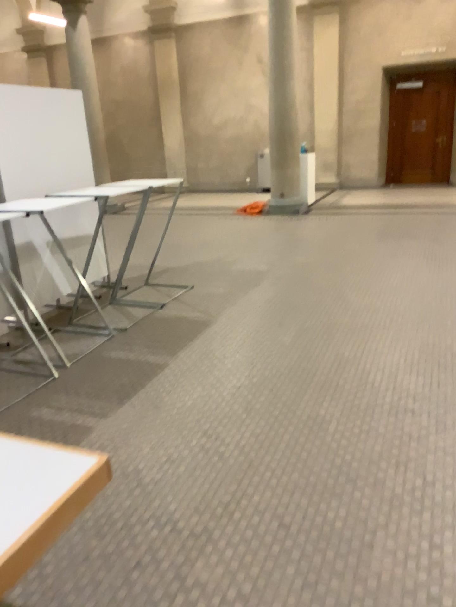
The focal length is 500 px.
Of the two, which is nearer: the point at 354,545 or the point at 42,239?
the point at 354,545

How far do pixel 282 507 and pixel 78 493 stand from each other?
1.17 metres

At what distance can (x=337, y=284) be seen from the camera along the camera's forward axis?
15.6ft

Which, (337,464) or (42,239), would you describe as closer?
(337,464)

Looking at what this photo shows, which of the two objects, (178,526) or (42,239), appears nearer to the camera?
(178,526)

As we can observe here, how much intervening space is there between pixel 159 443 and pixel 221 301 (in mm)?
2219

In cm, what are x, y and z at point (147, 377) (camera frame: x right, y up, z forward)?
(-52, -53, 328)

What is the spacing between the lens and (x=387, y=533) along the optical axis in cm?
190

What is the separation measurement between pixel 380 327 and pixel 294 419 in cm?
144

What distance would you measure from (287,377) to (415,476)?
3.68 feet

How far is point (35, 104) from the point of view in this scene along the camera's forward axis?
4.20 metres

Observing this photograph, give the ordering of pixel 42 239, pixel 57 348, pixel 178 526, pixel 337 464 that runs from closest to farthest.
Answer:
pixel 178 526 → pixel 337 464 → pixel 57 348 → pixel 42 239

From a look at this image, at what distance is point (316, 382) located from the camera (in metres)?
3.10

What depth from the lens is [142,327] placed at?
4.14m

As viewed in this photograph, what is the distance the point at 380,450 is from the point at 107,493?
1.29 meters

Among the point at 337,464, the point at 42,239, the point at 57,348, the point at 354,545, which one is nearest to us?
the point at 354,545

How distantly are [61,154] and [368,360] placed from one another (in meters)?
3.20

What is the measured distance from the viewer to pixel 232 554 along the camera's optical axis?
1.84 meters

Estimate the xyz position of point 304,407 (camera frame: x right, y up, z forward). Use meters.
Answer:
(0.43, -0.63, 2.82)

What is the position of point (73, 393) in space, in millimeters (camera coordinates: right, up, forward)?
(-948, -599, 3092)

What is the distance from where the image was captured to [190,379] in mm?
3201

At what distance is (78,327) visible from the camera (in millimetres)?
4180

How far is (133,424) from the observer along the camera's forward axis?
272 cm
